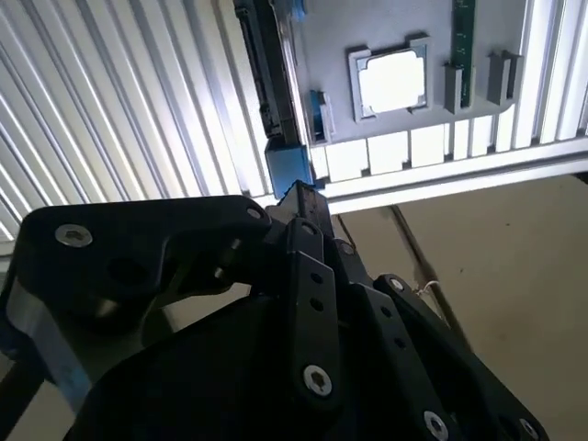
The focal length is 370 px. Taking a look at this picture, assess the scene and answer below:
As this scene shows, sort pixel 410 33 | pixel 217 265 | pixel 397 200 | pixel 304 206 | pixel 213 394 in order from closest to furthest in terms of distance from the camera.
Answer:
pixel 213 394
pixel 217 265
pixel 304 206
pixel 410 33
pixel 397 200

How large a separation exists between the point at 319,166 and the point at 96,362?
302mm

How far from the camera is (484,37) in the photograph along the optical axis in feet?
0.91

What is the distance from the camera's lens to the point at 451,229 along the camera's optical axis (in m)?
1.31

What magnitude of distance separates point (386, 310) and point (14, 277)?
0.270ft

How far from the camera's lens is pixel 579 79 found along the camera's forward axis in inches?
11.87

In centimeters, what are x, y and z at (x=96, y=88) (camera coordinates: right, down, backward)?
(-16.7, -11.1, -30.8)

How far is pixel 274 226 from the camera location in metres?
0.12

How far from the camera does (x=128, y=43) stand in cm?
28.9

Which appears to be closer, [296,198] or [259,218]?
[259,218]

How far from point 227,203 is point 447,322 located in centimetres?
49.0

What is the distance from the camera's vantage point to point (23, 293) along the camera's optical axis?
6.4 cm

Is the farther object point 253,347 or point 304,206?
point 304,206

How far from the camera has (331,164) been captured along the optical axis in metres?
0.35

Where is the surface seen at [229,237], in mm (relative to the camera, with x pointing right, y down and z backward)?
(-18, 5, -103)

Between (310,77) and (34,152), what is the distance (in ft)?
0.88

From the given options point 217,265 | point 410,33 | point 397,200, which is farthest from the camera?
point 397,200

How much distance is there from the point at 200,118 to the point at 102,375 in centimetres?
28.9

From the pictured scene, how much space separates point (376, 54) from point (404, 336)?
256 millimetres

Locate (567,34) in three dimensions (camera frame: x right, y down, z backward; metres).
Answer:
(0.215, -0.144, -0.282)

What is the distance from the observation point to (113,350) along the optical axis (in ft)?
0.22

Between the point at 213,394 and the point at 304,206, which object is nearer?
the point at 213,394

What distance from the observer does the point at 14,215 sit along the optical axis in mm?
377
